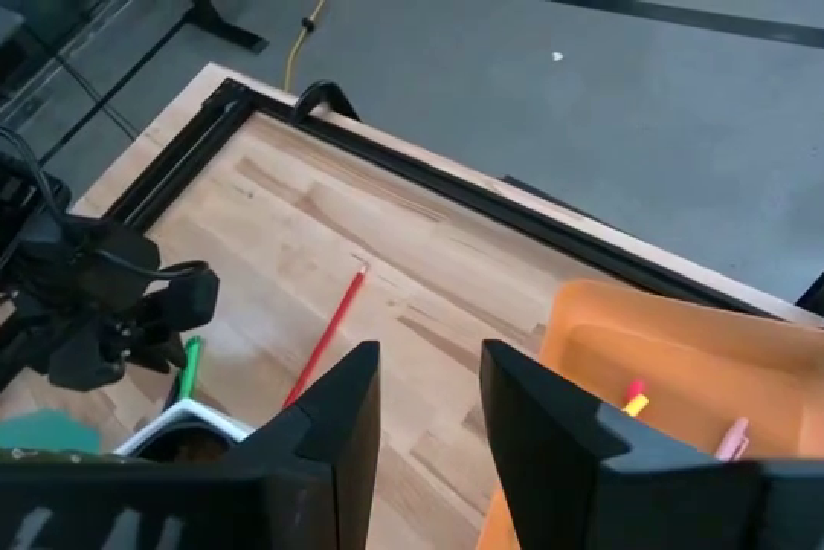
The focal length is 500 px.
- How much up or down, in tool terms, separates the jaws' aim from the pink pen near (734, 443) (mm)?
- Go 182 mm down.
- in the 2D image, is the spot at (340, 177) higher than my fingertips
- Yes.
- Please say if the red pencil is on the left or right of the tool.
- For the red pencil, it's left.
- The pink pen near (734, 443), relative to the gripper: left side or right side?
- That's right.
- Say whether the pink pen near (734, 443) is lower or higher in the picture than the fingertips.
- The pink pen near (734, 443) is lower in the picture.
